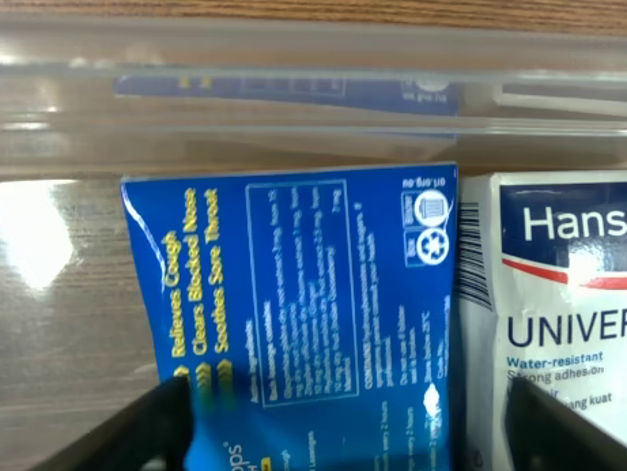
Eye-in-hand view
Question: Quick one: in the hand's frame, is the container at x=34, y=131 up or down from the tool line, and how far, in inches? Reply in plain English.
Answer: The up/down offset of the container at x=34, y=131 from the tool axis, in the gripper's own frame, is 1.8 inches up.

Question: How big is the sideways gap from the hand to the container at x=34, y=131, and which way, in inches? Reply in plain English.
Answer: Laterally, the container at x=34, y=131 lies away from the gripper tips by 3.7 inches to the left.

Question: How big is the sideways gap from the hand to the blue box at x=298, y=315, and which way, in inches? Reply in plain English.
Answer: Laterally, the blue box at x=298, y=315 lies away from the gripper tips by 0.5 inches to the left.

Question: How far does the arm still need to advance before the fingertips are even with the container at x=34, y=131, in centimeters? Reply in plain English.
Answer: Only counting the approach direction, the container at x=34, y=131 is forward of the fingertip plane by 6.2 centimeters.

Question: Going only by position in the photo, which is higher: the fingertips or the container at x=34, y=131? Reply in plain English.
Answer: In the photo, the container at x=34, y=131 appears higher than the fingertips.

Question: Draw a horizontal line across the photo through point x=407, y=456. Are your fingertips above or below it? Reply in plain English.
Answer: In the photo, the fingertips are above point x=407, y=456.

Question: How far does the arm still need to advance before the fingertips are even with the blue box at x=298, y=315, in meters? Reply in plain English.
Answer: The approach depth from the fingertips to the blue box at x=298, y=315 is about 0.015 meters.

